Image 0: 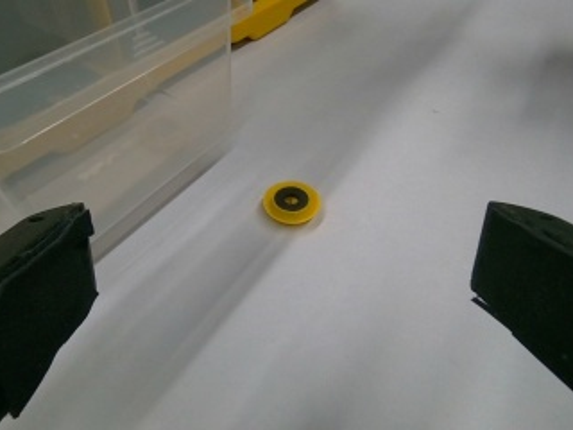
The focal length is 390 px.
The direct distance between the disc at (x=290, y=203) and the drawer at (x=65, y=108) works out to 11.8cm.
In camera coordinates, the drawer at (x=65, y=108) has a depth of 11.0cm.
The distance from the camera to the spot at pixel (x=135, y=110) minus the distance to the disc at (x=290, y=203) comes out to -5.9cm.
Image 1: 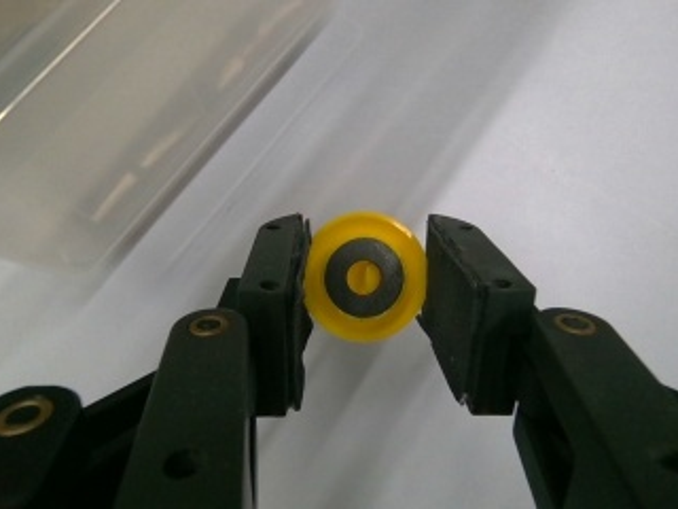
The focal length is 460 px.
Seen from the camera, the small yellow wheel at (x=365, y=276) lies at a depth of 9.5cm.
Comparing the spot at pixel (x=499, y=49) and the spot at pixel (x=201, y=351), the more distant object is the spot at pixel (x=499, y=49).
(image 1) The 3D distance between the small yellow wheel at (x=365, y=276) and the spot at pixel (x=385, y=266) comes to 0.5cm.
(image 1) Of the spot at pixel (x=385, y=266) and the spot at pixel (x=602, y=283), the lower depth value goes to the spot at pixel (x=385, y=266).
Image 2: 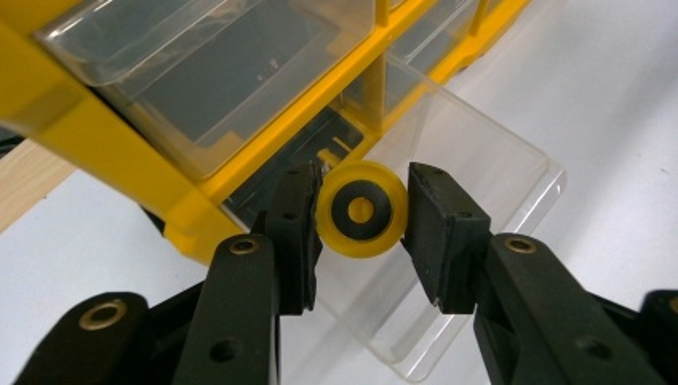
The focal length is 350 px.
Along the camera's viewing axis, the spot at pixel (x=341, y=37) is 15.7cm out.
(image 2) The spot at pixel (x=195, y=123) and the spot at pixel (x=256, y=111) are 2.8cm apart.
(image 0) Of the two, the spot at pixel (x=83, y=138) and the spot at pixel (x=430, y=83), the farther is the spot at pixel (x=430, y=83).
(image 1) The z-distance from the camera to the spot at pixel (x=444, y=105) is 15.4cm.
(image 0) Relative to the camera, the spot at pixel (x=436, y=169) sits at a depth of 23.5cm.
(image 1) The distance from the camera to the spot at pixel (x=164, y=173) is 14.7cm.
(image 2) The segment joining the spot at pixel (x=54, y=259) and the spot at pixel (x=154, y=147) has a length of 23.5cm.
